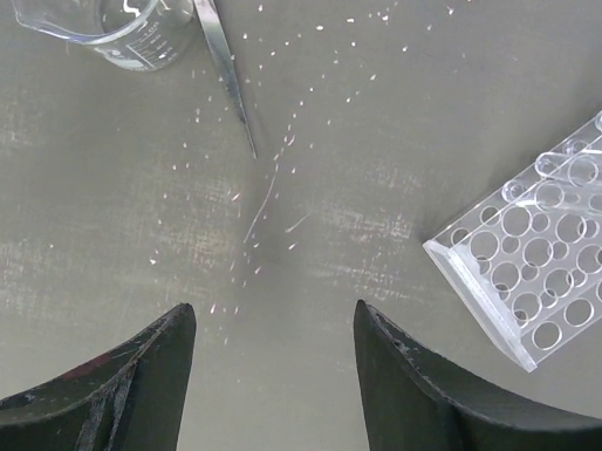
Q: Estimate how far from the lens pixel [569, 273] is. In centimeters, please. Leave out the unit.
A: 22.5
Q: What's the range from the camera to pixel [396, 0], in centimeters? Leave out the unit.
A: 23.6
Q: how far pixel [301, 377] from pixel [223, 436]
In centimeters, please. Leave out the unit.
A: 5.9
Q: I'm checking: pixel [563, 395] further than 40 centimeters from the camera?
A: no
